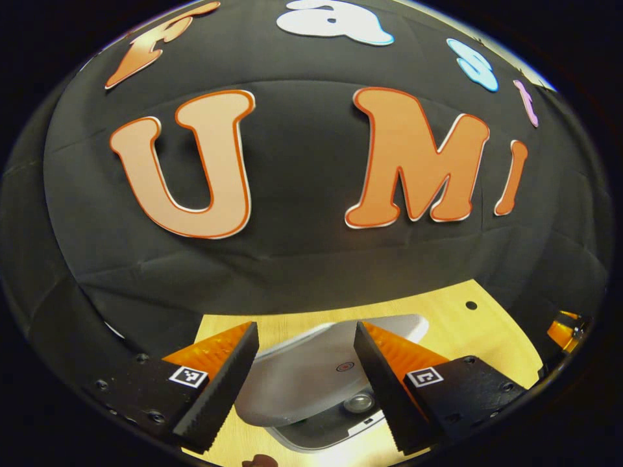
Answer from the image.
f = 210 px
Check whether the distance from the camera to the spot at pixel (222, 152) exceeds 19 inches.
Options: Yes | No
No
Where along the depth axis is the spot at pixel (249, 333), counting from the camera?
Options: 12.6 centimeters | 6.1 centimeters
12.6 centimeters
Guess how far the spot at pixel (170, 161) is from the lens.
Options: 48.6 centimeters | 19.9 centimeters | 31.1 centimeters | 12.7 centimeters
31.1 centimeters
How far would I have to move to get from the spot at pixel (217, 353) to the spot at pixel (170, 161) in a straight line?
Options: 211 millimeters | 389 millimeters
389 millimeters
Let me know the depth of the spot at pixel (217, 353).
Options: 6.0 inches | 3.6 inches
3.6 inches
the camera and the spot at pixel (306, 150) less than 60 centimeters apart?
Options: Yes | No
Yes
